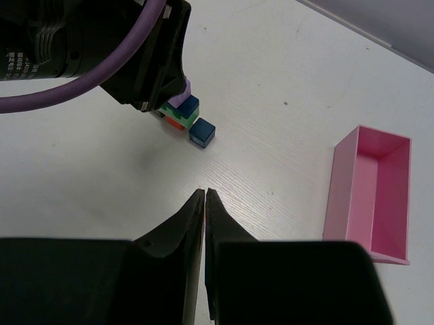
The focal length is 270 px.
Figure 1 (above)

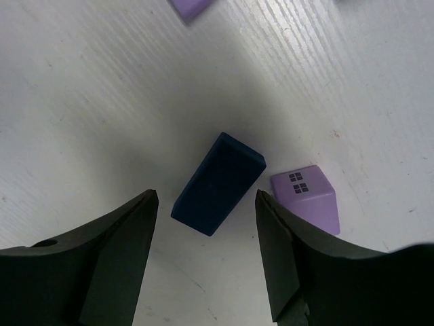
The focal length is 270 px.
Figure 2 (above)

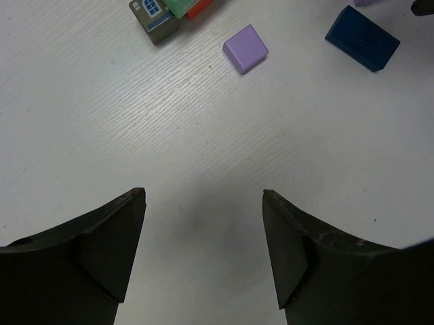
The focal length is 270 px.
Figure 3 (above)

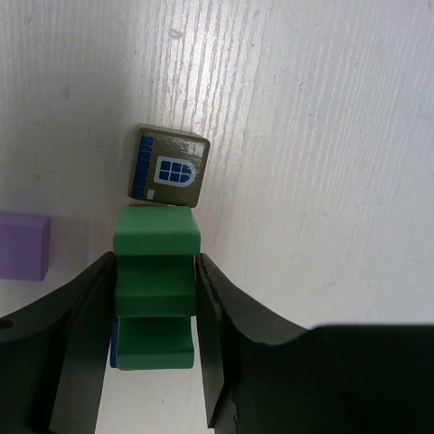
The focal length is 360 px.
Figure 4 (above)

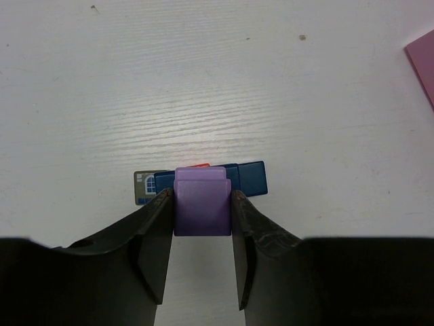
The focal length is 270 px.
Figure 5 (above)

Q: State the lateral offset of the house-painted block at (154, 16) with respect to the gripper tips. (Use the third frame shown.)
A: Left 4.2 centimetres.
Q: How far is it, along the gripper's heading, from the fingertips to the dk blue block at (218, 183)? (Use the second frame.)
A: Approx. 0.6 centimetres.
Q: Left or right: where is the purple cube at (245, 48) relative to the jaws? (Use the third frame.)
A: Right.
